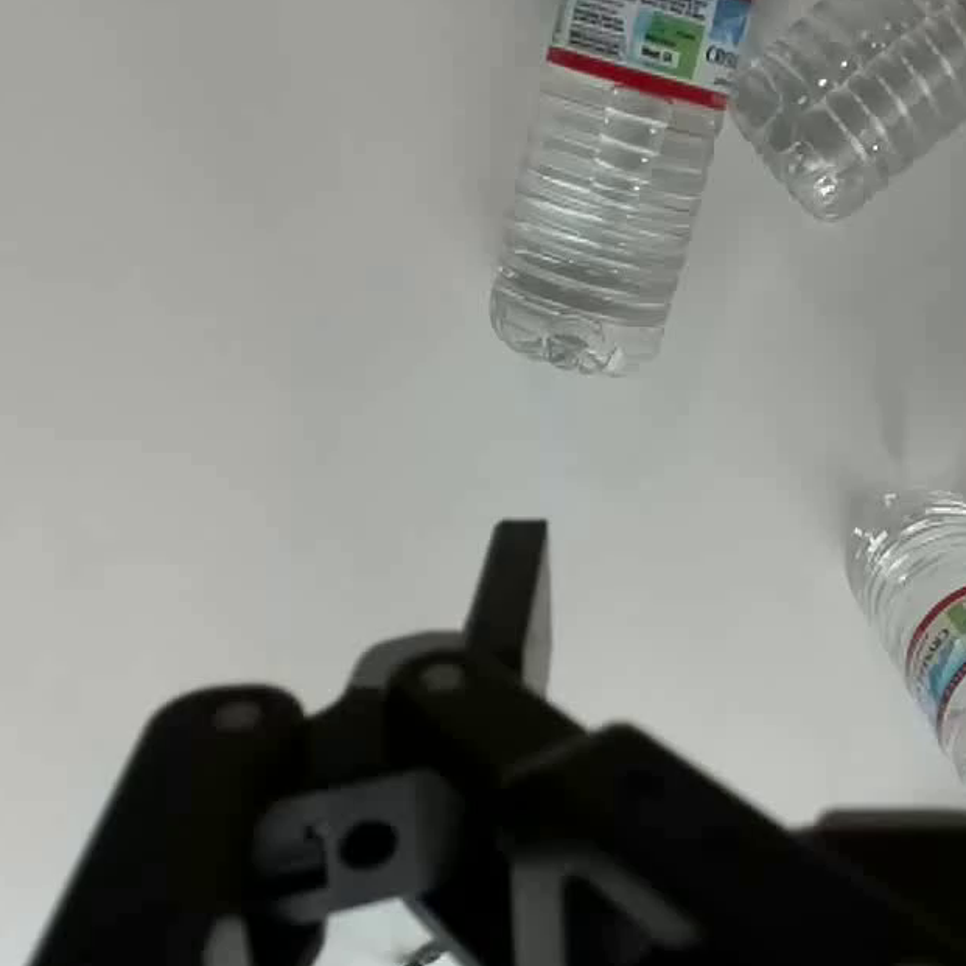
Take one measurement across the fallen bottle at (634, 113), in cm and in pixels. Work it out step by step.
Real size ≈ 6.0 cm
Edge pixels: (541, 92), (719, 132)
Apparent size = sqrt((719 - 541)^2 + (132 - 92)^2) = 182 px
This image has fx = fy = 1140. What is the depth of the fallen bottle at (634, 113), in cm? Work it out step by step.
Depth = focal length * real size / apparent size = 1140 * 6.0 / 182 = 37.6 cm
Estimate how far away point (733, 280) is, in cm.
46.0
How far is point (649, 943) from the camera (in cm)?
8.2
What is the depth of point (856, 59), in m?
0.380
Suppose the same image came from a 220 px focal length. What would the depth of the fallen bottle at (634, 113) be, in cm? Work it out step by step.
Depth = focal length * real size / apparent size = 220 * 6.0 / 182 = 7.3 cm
